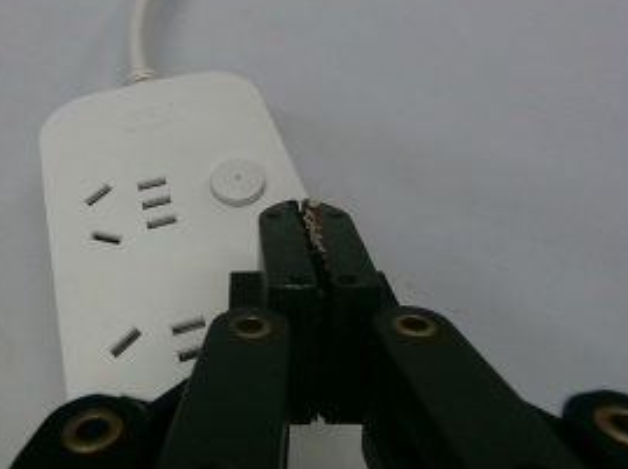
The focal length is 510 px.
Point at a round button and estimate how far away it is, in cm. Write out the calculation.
Location: (236, 180)
Endpoints: (211, 183), (264, 183)
Size in the image = 264 - 211 = 53 px
Physical size: about 1.4 cm
Depth = focal length * physical size / size in the image = 510 * 1.4 / 53 = 13.5 cm
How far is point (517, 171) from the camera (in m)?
0.176
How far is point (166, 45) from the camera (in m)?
0.209
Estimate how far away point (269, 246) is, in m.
0.089
